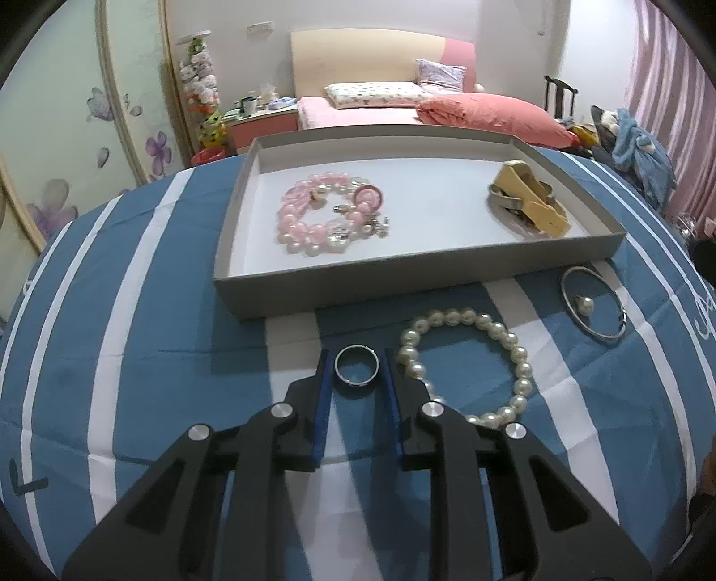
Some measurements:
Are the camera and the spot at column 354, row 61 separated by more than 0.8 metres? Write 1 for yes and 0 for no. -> 1
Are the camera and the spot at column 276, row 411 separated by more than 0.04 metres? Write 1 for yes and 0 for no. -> 1
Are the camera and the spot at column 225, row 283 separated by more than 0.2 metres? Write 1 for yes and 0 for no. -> 0
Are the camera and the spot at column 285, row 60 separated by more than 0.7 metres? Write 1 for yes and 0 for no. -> 1
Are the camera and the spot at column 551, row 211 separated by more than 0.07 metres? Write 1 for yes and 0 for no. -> 1
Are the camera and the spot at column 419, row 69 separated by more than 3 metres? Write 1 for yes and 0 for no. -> 0
